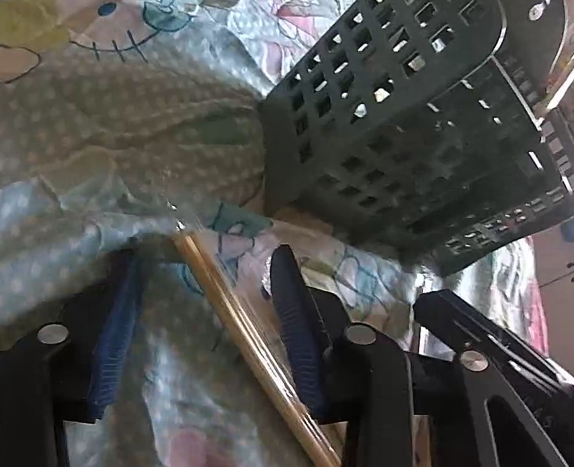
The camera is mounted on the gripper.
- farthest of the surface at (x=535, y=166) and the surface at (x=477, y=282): The surface at (x=477, y=282)
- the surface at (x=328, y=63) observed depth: 15.5 centimetres
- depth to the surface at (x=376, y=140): 13.3 centimetres
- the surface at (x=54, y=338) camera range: 7.1 centimetres
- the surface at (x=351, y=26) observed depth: 14.9 centimetres
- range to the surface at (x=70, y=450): 8.1 centimetres
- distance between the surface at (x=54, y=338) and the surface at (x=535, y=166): 19.0 centimetres
